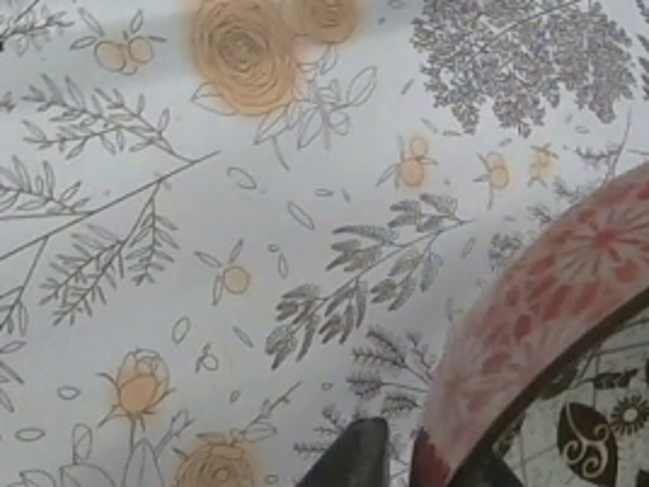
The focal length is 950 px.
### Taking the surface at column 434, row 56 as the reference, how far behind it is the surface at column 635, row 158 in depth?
7.0 cm.

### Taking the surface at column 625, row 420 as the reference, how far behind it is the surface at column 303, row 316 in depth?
14.8 cm.

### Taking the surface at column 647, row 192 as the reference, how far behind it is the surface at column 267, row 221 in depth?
20.4 cm.

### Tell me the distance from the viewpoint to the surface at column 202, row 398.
29.5 cm.

